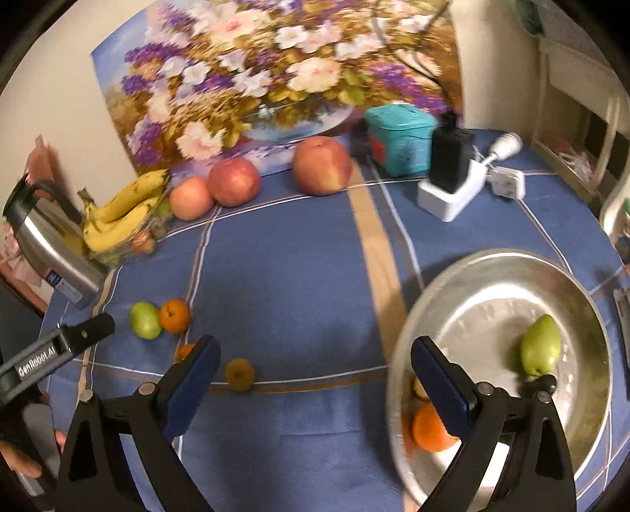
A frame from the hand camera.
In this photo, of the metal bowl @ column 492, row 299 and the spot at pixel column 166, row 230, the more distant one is the spot at pixel column 166, row 230.
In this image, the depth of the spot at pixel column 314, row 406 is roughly 16.5 cm.
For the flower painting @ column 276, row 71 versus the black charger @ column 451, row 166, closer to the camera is the black charger.
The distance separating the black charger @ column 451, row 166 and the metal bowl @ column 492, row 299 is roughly 13.7 cm.
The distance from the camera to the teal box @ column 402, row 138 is 25.0 cm.
